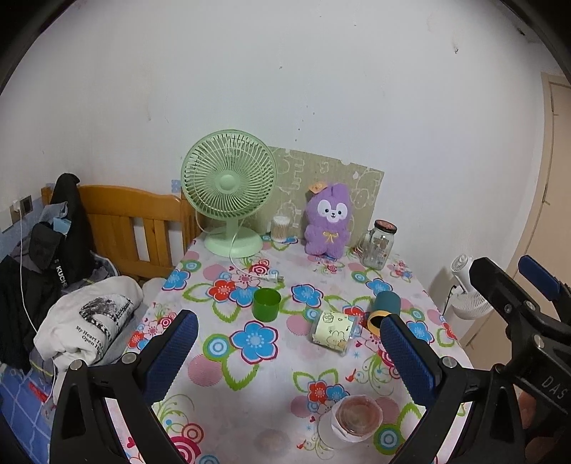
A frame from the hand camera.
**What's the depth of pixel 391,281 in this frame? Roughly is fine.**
About 596 mm.

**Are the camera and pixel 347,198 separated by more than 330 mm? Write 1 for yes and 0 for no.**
1

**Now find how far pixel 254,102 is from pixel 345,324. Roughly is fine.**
About 620 mm.

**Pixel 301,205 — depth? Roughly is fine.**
About 698 mm.

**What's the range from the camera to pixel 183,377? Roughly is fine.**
About 265 mm.

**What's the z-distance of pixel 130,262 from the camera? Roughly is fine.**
About 748 mm.

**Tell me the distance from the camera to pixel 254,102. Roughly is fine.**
About 535 mm.

